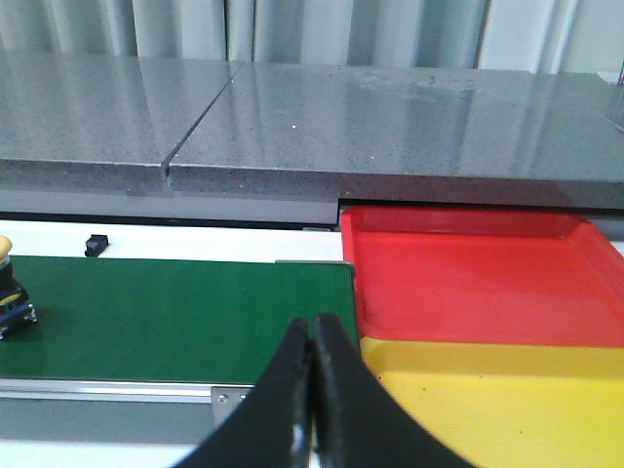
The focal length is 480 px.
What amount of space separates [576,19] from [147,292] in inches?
44.05

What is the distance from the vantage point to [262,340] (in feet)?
1.261

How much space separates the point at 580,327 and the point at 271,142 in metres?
0.437

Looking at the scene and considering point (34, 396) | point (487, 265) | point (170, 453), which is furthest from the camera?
point (487, 265)

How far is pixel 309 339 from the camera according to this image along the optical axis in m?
0.099

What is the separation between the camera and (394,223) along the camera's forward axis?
646mm

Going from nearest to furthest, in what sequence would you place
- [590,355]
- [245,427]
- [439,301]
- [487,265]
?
[245,427] < [590,355] < [439,301] < [487,265]

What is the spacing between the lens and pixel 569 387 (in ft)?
1.418

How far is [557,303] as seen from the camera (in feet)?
1.739

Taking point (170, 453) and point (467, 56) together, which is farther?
point (467, 56)

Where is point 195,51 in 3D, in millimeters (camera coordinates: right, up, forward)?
(-274, 414, 1166)

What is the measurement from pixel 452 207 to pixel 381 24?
2.271 feet

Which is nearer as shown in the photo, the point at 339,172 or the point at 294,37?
the point at 339,172

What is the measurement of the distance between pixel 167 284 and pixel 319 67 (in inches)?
30.58

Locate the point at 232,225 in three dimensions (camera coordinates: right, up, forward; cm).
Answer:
(-10.6, -0.4, 66.8)

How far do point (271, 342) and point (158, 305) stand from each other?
108 millimetres

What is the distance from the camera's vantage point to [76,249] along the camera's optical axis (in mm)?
613

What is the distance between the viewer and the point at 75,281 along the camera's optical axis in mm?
439

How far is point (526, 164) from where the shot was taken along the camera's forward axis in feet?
2.081

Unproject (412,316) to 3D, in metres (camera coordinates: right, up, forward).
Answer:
(0.110, -0.099, 0.507)

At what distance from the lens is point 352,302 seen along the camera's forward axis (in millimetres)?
428

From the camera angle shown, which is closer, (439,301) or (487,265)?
(439,301)

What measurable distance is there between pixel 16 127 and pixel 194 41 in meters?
0.564
